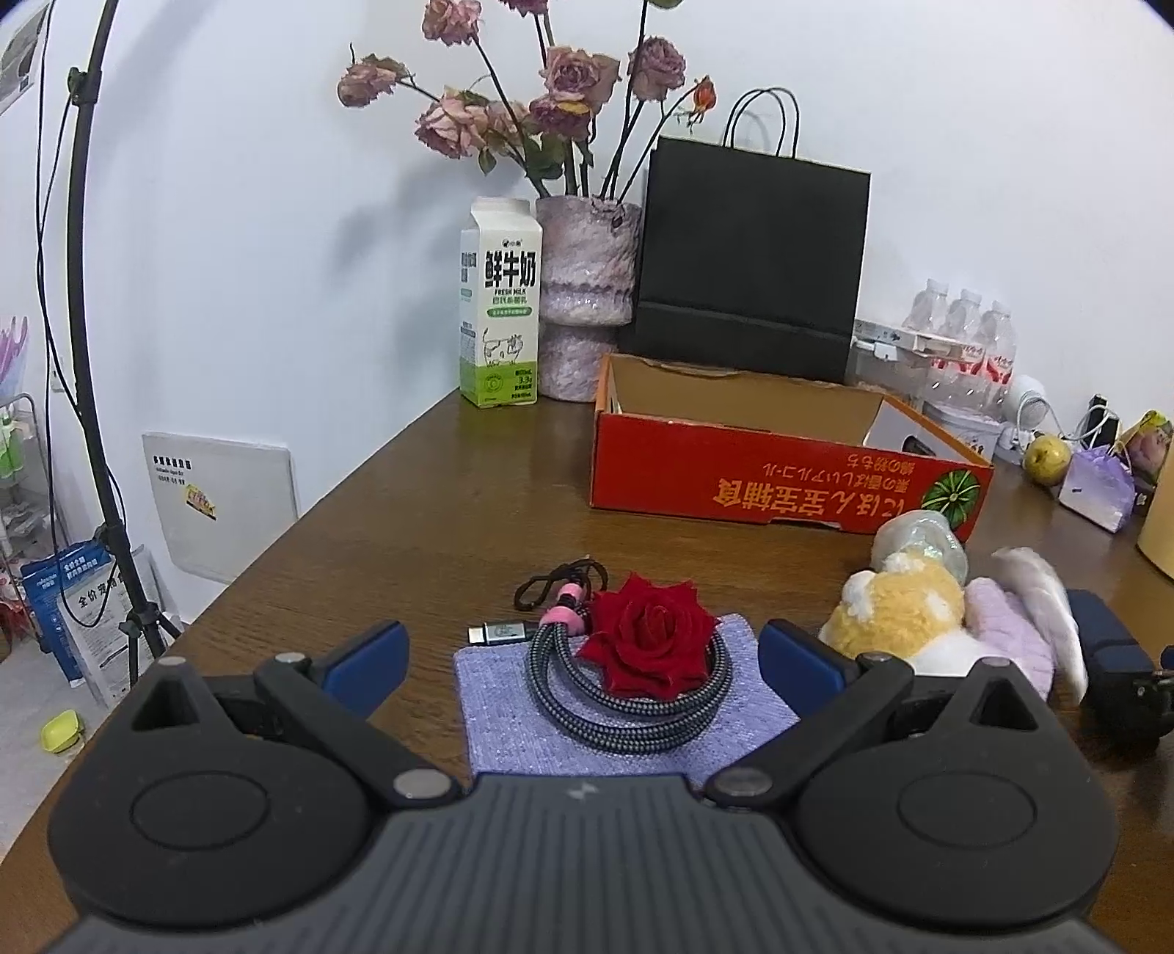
Can you tell how far the lilac cloth at x=511, y=733 is from the camera, in inches? 7.7 inches.
How wide do my fingers need to spread to hold the red rose, in inches? 1.9 inches.
At what distance from the camera does the black paper bag appear, in inches? 21.6 inches.
